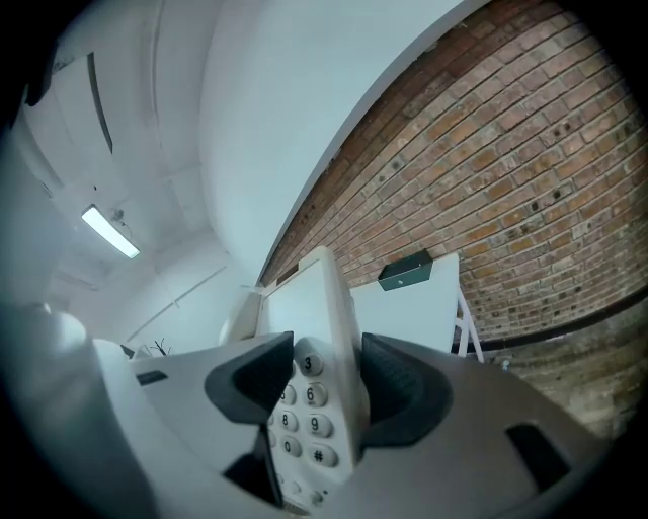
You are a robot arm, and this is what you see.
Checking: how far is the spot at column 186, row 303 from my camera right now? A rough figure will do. Roughly 243 centimetres.
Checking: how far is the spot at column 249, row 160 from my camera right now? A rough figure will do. Roughly 90 centimetres.
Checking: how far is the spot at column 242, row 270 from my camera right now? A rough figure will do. Roughly 292 centimetres.
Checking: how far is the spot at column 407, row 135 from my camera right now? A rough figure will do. Roughly 45 centimetres.
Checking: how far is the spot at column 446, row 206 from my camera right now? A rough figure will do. Roughly 50 centimetres.
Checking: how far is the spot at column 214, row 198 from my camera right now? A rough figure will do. Roughly 187 centimetres.
